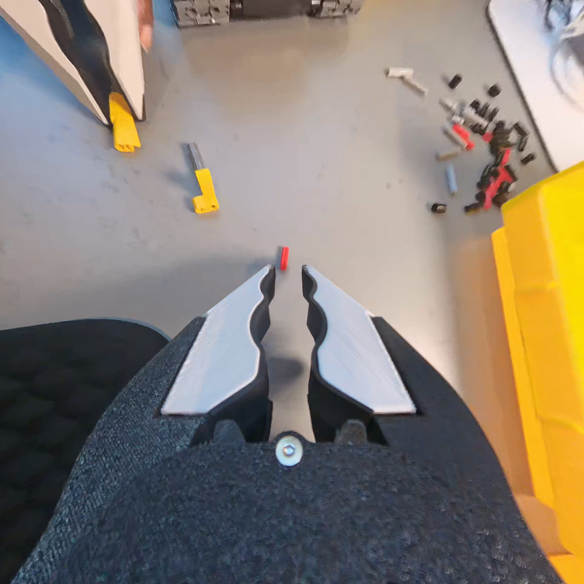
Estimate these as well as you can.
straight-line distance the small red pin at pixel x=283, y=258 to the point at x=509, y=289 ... 167 millimeters
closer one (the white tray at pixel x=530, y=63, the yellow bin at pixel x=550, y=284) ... The yellow bin
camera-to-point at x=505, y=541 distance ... 43 millimeters
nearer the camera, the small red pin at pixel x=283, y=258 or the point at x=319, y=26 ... The small red pin at pixel x=283, y=258
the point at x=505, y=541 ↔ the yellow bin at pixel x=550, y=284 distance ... 155 millimeters
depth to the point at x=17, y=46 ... 165 millimeters
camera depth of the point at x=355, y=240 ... 179 millimeters
